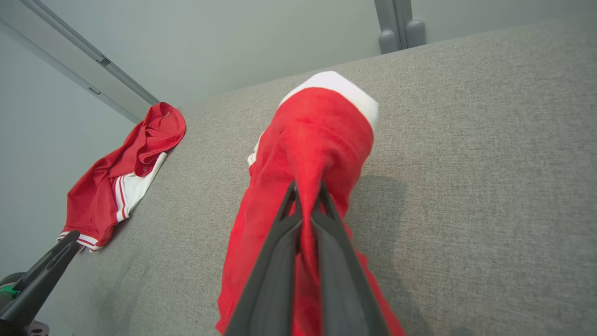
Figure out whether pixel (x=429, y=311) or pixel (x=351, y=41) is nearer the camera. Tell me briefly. Pixel (x=429, y=311) is nearer the lens.
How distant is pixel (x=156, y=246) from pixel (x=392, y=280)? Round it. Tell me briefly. Close to 10 inches.
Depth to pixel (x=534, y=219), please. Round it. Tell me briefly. About 5 inches.
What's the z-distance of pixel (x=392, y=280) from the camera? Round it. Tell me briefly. 6 inches, roughly.
